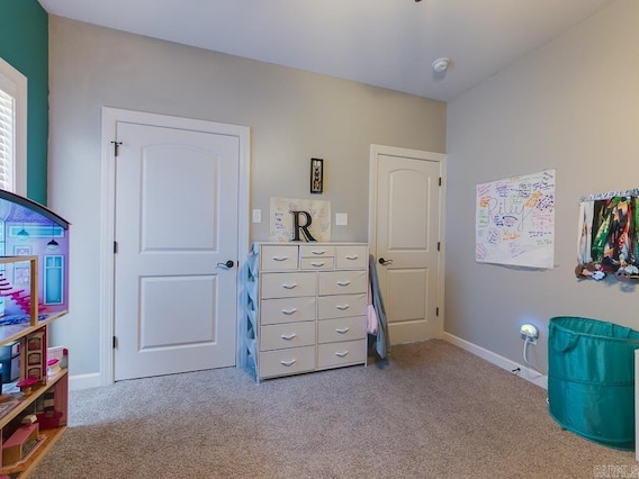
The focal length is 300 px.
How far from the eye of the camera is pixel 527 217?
2506mm

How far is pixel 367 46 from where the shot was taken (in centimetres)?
237

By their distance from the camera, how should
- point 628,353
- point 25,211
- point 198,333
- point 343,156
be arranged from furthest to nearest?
point 343,156 > point 198,333 > point 628,353 > point 25,211

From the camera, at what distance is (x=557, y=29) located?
2.26m

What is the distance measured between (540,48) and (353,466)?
3.17 metres

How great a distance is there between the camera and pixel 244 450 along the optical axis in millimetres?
1571

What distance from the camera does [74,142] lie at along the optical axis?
80.6 inches

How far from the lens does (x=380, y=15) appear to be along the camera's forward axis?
6.70 feet

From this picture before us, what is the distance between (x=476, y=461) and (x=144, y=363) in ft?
7.41

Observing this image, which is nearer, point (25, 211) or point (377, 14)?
point (25, 211)

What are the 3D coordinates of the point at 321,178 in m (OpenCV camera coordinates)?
(0.01, -0.56, 2.75)

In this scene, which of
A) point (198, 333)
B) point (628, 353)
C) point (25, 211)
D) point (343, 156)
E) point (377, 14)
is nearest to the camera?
point (25, 211)

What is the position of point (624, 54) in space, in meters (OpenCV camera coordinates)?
(1.90, -1.16, 1.99)

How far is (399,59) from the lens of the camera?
2.54m

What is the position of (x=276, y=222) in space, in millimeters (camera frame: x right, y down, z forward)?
(-388, -153, 2623)

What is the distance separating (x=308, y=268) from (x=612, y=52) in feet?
8.04

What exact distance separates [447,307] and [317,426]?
6.84 ft

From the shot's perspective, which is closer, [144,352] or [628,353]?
[628,353]

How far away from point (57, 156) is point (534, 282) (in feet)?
12.0

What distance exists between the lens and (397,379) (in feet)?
7.93

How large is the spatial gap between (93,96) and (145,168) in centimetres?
59

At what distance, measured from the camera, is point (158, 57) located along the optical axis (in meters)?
2.24
